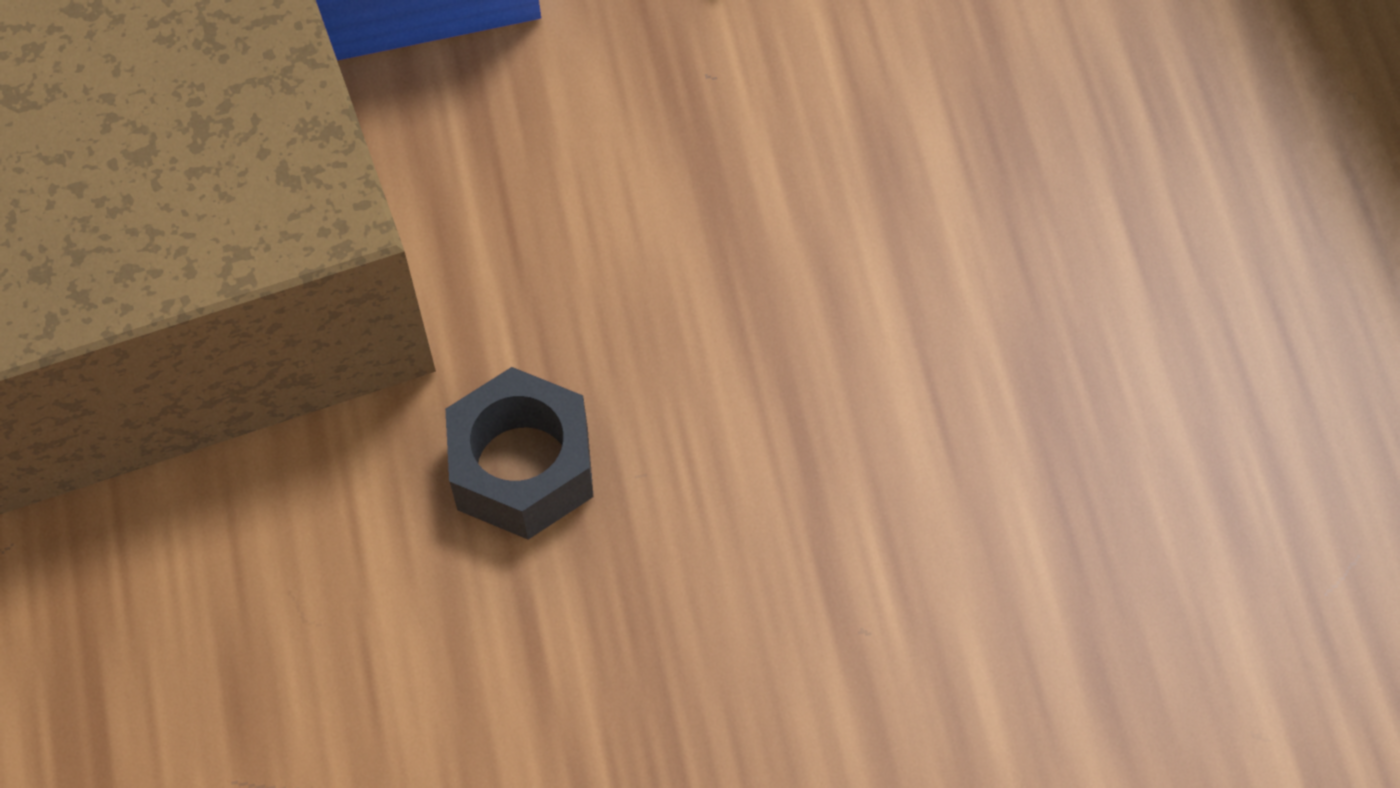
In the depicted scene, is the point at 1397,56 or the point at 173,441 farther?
the point at 1397,56

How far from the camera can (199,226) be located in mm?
321

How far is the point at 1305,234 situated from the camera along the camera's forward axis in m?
0.36

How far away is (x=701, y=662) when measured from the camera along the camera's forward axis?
331mm

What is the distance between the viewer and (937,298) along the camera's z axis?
13.98 inches

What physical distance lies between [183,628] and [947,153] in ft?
0.43

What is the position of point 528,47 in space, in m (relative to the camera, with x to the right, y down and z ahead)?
(-0.027, -0.054, 0.376)

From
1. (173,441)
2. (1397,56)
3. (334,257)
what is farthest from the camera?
(1397,56)

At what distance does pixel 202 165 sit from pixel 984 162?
116 millimetres

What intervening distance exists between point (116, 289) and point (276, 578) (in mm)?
48

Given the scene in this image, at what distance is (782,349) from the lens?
0.35 metres

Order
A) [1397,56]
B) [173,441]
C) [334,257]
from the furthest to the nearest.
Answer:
1. [1397,56]
2. [173,441]
3. [334,257]

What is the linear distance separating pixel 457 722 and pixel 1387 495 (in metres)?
0.13

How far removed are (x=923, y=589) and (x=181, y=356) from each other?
4.14 inches

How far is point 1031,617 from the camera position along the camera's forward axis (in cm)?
33.3

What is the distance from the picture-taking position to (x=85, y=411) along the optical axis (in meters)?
0.33

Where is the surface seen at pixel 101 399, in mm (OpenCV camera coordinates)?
(-80, 1, 325)

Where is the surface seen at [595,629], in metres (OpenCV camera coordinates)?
(-0.014, 0.032, 0.333)

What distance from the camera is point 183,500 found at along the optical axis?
0.34 metres

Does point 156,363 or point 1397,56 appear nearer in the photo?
point 156,363

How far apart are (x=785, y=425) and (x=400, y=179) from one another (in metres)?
0.07

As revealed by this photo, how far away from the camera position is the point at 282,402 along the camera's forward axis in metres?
0.34

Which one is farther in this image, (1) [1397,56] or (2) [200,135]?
(1) [1397,56]
